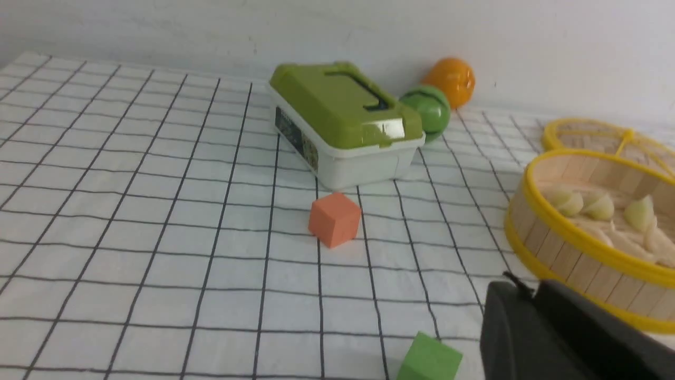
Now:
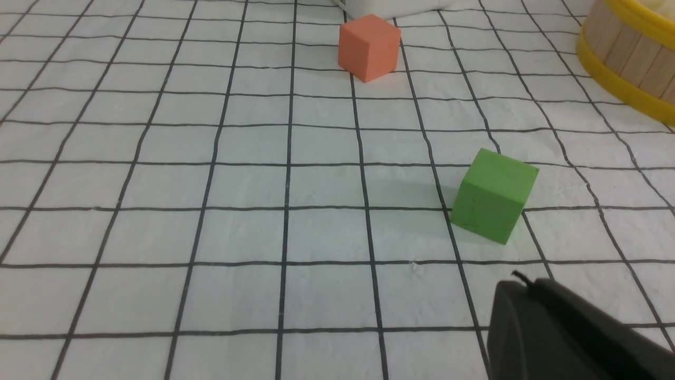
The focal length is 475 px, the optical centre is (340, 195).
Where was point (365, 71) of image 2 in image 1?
[330, 241]
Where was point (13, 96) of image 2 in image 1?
[23, 250]
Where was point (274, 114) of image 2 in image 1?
[250, 278]
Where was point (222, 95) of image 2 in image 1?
[207, 257]
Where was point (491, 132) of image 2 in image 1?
[430, 304]
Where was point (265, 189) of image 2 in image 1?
[237, 357]
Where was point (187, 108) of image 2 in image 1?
[175, 269]
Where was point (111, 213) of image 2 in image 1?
[103, 375]
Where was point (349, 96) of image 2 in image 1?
[315, 261]
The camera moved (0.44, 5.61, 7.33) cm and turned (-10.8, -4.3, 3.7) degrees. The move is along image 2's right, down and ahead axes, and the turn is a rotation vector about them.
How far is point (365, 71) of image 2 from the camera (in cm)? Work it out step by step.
Same point in image 1: (330, 241)
Lens distortion: small
Without the rotation = (330, 241) rotated by (10.8, 4.3, -3.7) degrees = (366, 151)
Parallax in y = 151 − 71 = 80 px
Pixels from centre = 151 − 195 = -44 px
Depth = (focal length × move down − pixels from centre × move ahead) / parallax = (475 × 5.61 − (-44) × 7.33) / 80 = (2664.75 − (-322.52)) / 80 = 2987.27 / 80 = 37.3 cm
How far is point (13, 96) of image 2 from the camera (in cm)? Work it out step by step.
Same point in image 1: (23, 250)
Lens distortion: small
Without the rotation = (23, 250) rotated by (10.8, 4.3, -3.7) degrees = (75, 178)
Parallax in y = 178 − 96 = 82 px
Pixels from centre = 178 − 195 = -17 px
Depth = (focal length × move down − pixels from centre × move ahead) / parallax = (475 × 5.61 − (-17) × 7.33) / 82 = (2664.75 − (-124.61)) / 82 = 2789.36 / 82 = 34.0 cm
